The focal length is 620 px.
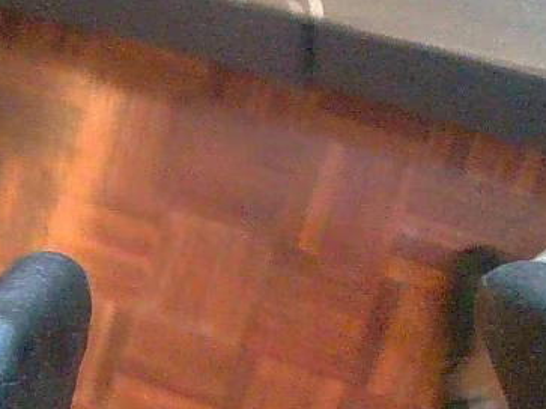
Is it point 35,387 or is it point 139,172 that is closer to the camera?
point 35,387

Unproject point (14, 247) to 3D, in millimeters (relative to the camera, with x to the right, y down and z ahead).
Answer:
(-304, 50, 685)

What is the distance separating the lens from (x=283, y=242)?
2.168 ft

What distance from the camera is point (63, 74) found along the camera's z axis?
0.684m

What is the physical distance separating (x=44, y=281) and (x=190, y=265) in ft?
1.934

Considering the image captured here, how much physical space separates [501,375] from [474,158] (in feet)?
1.929

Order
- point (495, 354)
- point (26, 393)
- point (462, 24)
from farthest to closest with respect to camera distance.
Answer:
point (462, 24) → point (495, 354) → point (26, 393)

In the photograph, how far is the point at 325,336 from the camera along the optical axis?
660 millimetres

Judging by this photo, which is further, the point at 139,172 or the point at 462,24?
the point at 139,172

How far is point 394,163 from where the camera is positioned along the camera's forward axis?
2.162 feet

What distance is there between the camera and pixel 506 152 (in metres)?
0.651

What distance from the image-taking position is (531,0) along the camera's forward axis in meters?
0.321

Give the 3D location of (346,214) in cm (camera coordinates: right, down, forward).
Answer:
(7.9, 1.2, 66.0)

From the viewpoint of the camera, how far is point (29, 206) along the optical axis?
68.4 centimetres

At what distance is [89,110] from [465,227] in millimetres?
436

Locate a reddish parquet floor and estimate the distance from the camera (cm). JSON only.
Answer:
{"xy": [209, 387], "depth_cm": 66.4}

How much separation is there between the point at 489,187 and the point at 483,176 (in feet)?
0.042

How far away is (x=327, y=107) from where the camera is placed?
26.04 inches
